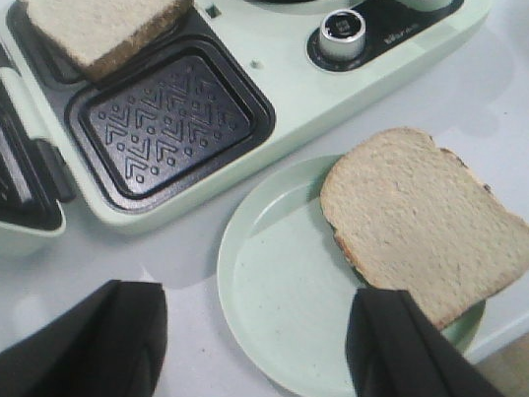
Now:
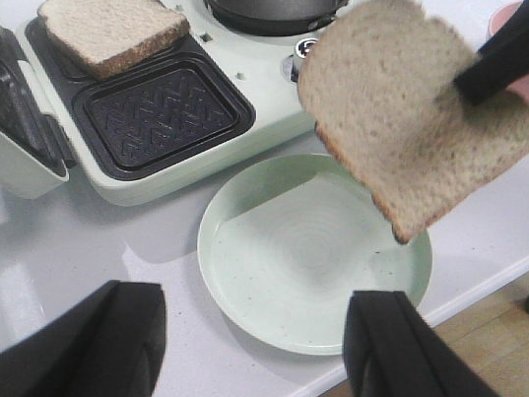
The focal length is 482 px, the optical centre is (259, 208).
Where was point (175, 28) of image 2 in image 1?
[176, 4]
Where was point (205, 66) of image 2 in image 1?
[214, 52]
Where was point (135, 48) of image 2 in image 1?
[130, 39]
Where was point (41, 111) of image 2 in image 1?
[30, 137]
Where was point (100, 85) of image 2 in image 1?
[96, 87]
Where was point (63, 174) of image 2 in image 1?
[58, 225]
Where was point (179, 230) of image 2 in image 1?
[198, 249]
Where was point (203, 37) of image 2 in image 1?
[209, 11]
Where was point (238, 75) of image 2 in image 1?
[254, 63]
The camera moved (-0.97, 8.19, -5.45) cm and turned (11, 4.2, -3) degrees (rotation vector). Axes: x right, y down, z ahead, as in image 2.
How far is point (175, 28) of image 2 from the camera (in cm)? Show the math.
Match in image 1: (176, 4)
Lens distortion: small
Corrected for the turn = (176, 4) rotated by (-11, -4.2, 3) degrees = (153, 99)
Shift in y = 99 − 28 = 71 px
Pixels from centre = 99 − 208 = -109 px
Depth = (focal length × move down − pixels from centre × move ahead) / shift = (482 × 8.19 − (-109) × (-5.45)) / 71 = (3947.58 − 594.05) / 71 = 3353.53 / 71 = 47.2 cm
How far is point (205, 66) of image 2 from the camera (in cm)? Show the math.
Match in image 1: (214, 52)
Lens distortion: small
Corrected for the turn = (214, 52) rotated by (-11, -4.2, 3) degrees = (186, 146)
Shift in y = 146 − 66 = 80 px
Pixels from centre = 146 − 208 = -62 px
Depth = (focal length × move down − pixels from centre × move ahead) / shift = (482 × 8.19 − (-62) × (-5.45)) / 80 = (3947.58 − 337.9) / 80 = 3609.68 / 80 = 45.1 cm
